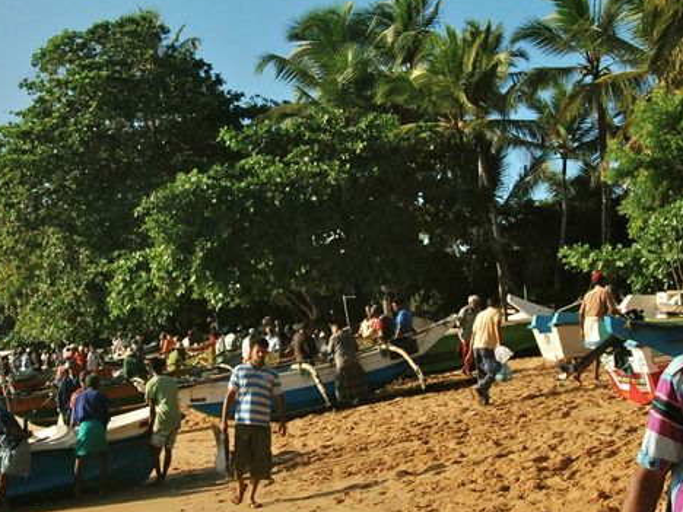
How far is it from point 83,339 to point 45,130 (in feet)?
19.5

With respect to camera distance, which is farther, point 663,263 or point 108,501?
point 663,263

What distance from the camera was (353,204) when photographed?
2660cm

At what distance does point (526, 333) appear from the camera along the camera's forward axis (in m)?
21.8

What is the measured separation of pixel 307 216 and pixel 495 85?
7992mm

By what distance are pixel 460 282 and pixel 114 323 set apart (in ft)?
31.6

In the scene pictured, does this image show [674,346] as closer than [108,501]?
Yes

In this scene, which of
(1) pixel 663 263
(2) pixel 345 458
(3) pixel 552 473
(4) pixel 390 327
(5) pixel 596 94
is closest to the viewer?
(3) pixel 552 473

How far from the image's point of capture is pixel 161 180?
32254mm

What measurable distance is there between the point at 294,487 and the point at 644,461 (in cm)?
1016

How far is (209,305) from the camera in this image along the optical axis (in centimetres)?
2948

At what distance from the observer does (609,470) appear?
32.1ft

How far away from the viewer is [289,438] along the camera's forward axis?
1721 centimetres

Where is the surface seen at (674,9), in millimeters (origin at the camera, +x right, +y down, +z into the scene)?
(6643, -4934, 24067)

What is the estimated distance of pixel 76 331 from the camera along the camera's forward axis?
32.2 m

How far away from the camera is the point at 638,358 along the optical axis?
12.2 meters

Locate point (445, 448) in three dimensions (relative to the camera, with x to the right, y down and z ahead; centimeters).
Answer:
(113, 211, 1305)

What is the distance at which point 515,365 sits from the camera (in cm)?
2119

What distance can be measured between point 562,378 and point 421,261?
1239cm

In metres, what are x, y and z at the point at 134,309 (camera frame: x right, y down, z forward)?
(-5.23, 1.37, 29.60)

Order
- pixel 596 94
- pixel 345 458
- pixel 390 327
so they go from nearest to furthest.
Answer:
pixel 345 458 → pixel 390 327 → pixel 596 94

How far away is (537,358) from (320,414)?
487 cm

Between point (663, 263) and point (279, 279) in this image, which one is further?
point (279, 279)
